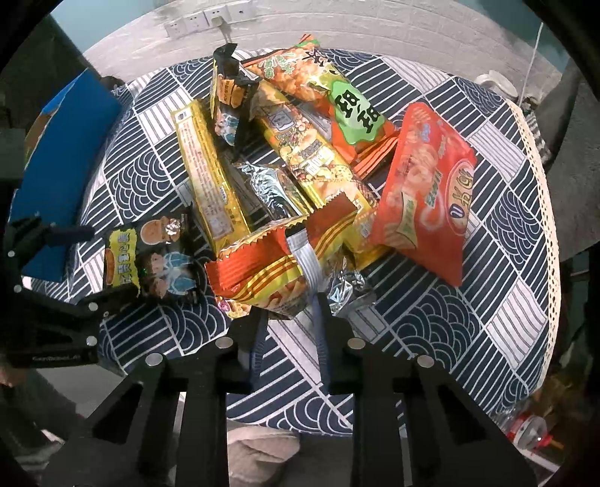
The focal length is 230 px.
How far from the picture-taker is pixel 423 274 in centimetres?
17.2

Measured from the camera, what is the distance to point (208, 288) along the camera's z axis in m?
0.18

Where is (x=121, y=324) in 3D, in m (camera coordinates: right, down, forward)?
(-0.165, 0.080, 0.172)

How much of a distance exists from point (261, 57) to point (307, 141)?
10.0 centimetres

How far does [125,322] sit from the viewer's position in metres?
0.17

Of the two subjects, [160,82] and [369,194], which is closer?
[369,194]

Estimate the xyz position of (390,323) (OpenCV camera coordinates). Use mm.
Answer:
(80, 64, 164)

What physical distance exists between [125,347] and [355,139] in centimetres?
27.9

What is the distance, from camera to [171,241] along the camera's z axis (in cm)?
18.0

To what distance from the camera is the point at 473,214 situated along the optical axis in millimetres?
177

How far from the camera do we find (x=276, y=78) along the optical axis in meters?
0.17

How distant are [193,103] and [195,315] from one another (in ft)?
0.70

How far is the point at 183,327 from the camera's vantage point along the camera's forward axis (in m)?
0.17

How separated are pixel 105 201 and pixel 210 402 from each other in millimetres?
266

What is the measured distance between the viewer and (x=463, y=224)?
0.493 feet

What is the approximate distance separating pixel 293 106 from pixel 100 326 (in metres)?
0.29

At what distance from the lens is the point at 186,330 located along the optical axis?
17.1cm

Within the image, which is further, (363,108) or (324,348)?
(363,108)

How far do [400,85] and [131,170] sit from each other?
1.092 ft

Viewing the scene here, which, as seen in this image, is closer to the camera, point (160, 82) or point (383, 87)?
point (383, 87)

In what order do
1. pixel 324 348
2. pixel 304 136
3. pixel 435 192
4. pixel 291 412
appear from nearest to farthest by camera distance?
1. pixel 324 348
2. pixel 291 412
3. pixel 435 192
4. pixel 304 136

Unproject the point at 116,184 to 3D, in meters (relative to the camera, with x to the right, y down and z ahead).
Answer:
(-0.206, -0.070, 0.210)

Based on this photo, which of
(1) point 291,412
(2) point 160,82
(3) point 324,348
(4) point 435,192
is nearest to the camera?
(3) point 324,348
